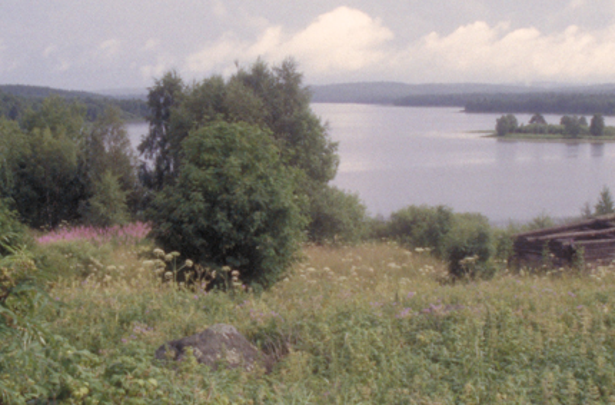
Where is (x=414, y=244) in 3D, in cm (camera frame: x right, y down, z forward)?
(437, 169, 2695)

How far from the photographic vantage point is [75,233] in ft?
79.4

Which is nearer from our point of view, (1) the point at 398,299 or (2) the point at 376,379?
(2) the point at 376,379

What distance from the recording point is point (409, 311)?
27.0 feet

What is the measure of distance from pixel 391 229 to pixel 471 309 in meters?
21.4

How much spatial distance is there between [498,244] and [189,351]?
58.0ft

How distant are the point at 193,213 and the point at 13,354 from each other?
9.38 m

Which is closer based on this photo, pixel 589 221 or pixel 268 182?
pixel 268 182

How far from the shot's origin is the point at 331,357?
706cm

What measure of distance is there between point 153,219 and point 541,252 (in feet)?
27.7

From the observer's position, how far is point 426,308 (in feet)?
27.2

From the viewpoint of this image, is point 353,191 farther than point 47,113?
No

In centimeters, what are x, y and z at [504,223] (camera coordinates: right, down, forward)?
(891, 97, 2964)

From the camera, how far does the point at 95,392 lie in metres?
4.07

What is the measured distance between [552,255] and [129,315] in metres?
9.69

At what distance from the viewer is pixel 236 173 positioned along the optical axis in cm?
1196

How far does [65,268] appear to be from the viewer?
13.4 meters

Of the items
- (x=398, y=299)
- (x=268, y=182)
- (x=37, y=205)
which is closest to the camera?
(x=398, y=299)

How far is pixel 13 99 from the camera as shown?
5334 cm

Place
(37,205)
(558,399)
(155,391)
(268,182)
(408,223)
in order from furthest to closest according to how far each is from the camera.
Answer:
(37,205) > (408,223) > (268,182) > (558,399) > (155,391)

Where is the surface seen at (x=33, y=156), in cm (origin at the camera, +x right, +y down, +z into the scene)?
(-1477, -247, 3789)

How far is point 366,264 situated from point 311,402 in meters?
12.5

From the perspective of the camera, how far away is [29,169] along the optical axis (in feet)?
124
